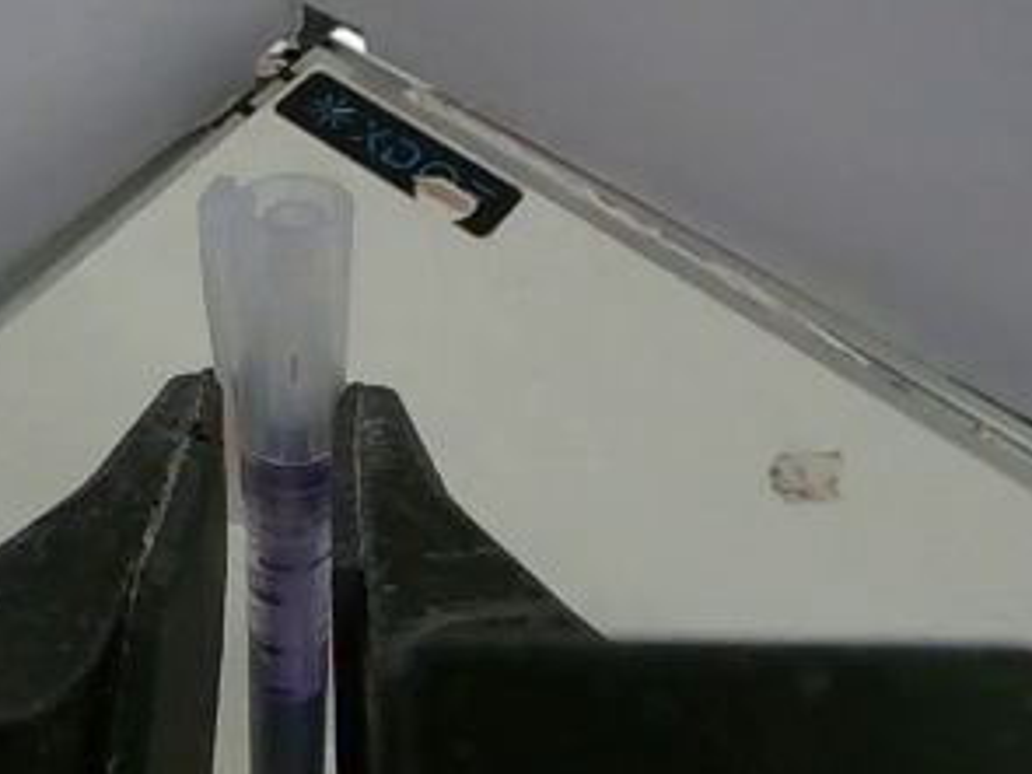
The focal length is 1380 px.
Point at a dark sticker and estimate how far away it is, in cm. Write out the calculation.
Position in the image: (320, 106)
Edges: (293, 90), (503, 216)
Apparent span = √((503 − 293)² + (216 − 90)²) = 245 px
Actual span ≈ 10.8 cm
Depth = focal length × actual span ÷ apparent span = 1380 × 10.8 ÷ 245 = 60.8 cm
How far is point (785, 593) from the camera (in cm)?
47.2
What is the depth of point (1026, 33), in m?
0.450
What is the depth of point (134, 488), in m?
0.109
